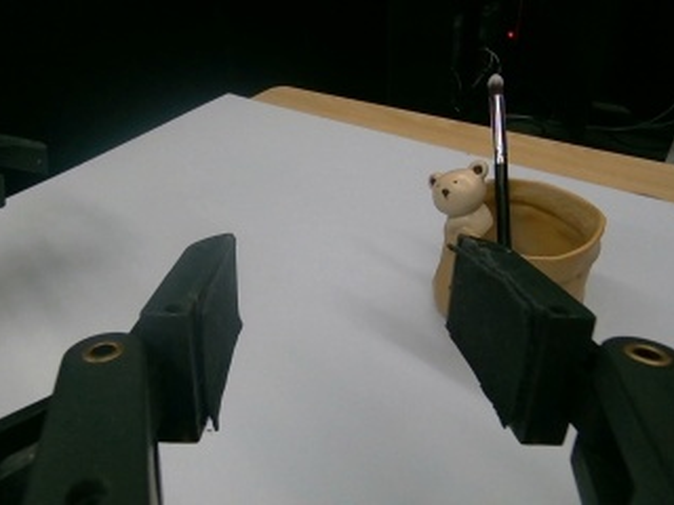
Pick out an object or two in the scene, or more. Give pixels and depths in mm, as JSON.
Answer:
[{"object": "cup", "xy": [531, 240], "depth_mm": 294}, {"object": "bear", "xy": [460, 196], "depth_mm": 240}]

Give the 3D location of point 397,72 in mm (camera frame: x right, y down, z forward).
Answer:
(199, -605, 1551)

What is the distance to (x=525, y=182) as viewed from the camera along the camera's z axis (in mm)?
276

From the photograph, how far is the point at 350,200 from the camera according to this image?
425 mm

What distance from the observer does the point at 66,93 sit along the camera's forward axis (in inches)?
29.57

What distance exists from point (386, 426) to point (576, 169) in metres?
0.34

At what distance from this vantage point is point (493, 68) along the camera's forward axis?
1.89m

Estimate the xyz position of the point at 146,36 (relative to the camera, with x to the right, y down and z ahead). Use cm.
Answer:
(-35.6, -40.4, 82.8)

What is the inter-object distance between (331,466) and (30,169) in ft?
1.01

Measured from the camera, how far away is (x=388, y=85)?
155.9 cm

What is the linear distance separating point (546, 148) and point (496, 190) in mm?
275

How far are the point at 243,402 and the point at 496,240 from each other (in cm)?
17.5

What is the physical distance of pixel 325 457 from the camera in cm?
24.0

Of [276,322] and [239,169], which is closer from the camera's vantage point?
[276,322]

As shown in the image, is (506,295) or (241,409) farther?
(241,409)

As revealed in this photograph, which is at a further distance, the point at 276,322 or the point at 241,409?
the point at 276,322

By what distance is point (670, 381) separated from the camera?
6.4cm

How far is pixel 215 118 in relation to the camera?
24.34 inches
